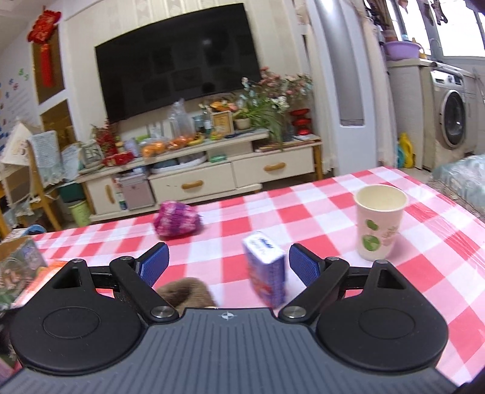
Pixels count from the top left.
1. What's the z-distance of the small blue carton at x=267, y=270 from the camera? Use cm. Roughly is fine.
19 cm.
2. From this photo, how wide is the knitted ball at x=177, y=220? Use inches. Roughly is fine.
3 in.
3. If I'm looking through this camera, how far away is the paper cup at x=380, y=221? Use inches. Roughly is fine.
9 in.
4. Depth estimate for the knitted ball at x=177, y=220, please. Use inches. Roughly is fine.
16 in.
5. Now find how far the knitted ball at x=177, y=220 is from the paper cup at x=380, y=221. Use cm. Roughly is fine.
32 cm.
